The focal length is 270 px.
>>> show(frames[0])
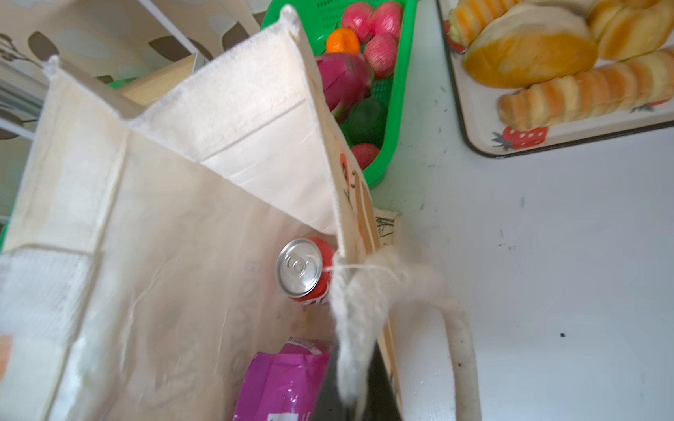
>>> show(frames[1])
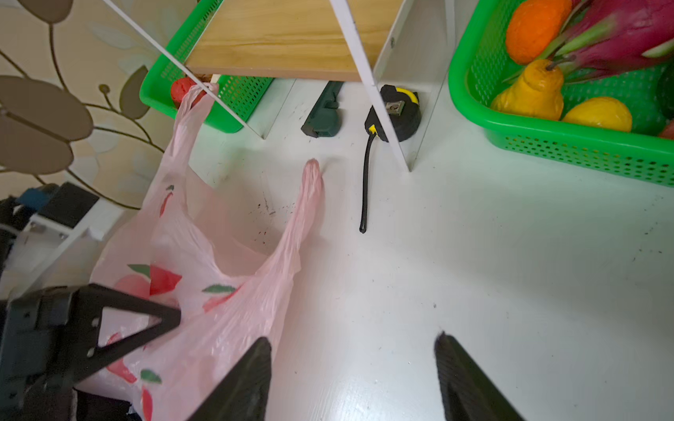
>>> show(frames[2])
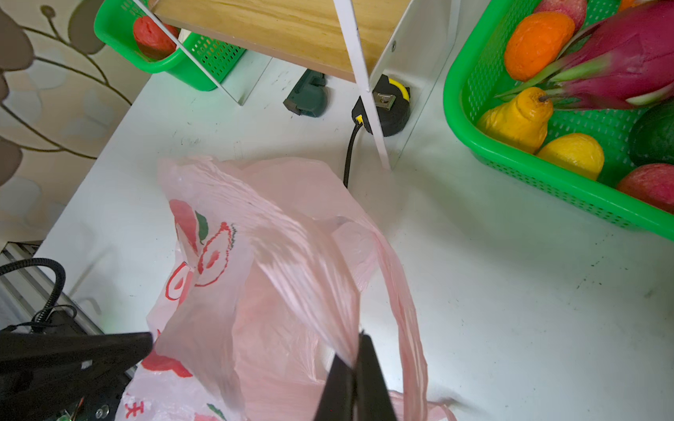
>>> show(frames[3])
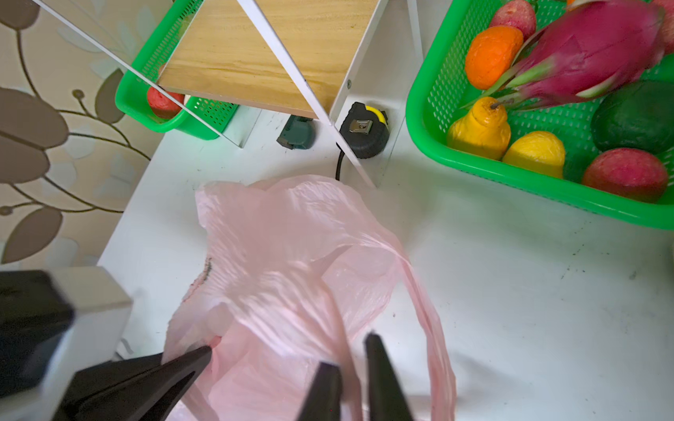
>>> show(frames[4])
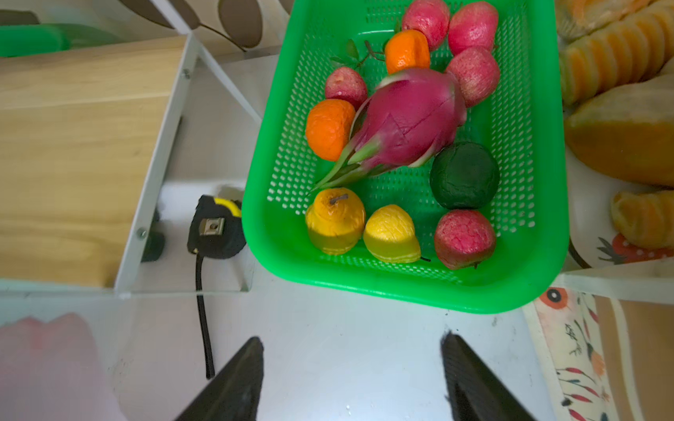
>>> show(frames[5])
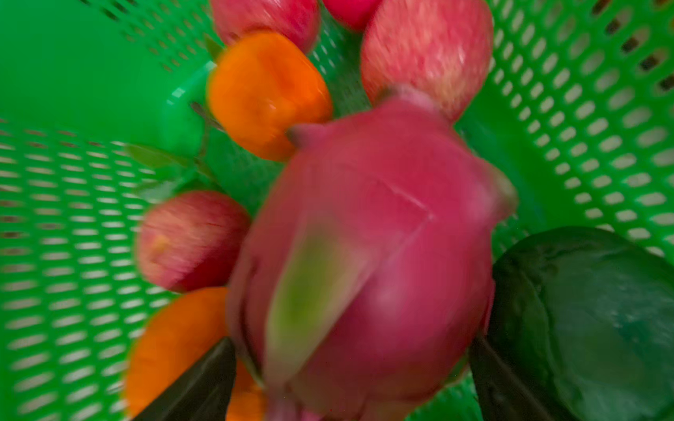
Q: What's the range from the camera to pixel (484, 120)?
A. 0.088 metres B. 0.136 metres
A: B
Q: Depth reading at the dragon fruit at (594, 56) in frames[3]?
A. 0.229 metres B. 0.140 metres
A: A
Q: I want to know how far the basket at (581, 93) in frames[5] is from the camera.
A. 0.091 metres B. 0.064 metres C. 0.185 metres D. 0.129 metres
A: A
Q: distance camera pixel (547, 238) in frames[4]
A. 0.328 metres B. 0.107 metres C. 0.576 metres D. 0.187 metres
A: D
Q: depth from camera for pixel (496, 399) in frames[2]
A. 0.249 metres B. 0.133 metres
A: A
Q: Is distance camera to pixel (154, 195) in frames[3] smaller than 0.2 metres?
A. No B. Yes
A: A
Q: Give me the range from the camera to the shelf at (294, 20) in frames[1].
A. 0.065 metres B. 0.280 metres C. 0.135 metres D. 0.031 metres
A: B
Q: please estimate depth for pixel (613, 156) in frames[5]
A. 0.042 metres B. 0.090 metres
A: B
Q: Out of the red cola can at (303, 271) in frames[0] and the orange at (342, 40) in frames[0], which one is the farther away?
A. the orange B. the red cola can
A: A
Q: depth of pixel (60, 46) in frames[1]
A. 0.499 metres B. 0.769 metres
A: A
